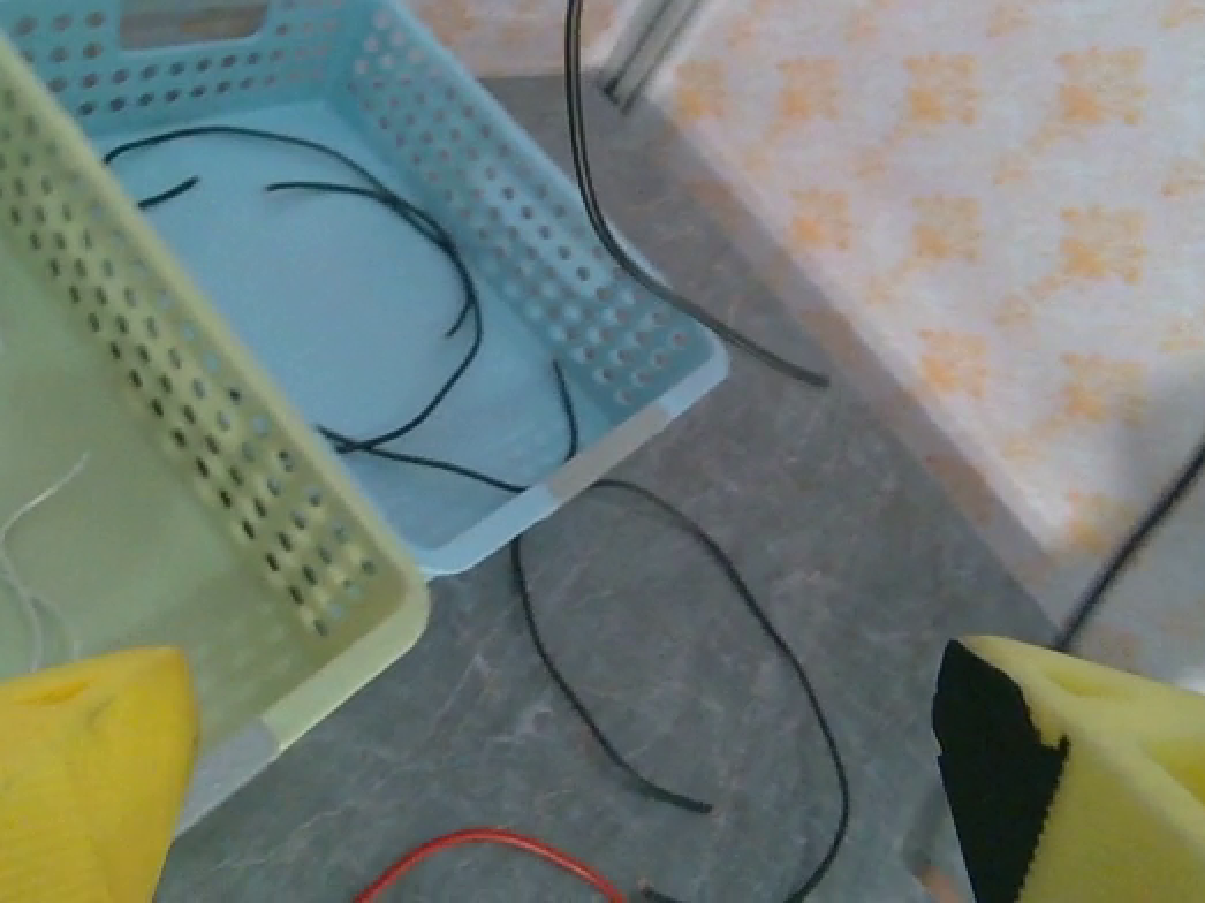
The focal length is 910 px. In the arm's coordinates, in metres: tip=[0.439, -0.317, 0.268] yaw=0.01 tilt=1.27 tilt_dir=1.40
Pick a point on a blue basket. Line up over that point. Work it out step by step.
Blue basket: at (335, 291)
Going straight down, the gripper lands: below the image
Error right in the image ≈ 0.001 m
Error up in the image ≈ 0.292 m
Image right, in the arm's axes = (cos(yaw), sin(yaw)) = (cos(0.01), sin(0.01)) = (1.000, 0.010)
Image up, in the arm's axes = (-sin(yaw), cos(yaw)) = (-0.010, 1.000)
Move = error right · image right + error up · image up = 0.001 · (1.000, 0.010) + 0.292 · (-0.010, 1.000) = (-0.002, 0.292) m
Target = tip + move = (0.439, -0.317) + (-0.002, 0.292) = (0.437, -0.025) m
Distance to move = √((-0.002)² + 0.292²) = 0.292 m
Lined up already (within 0.02 m)? 0.292 ≥ 0.02, so no
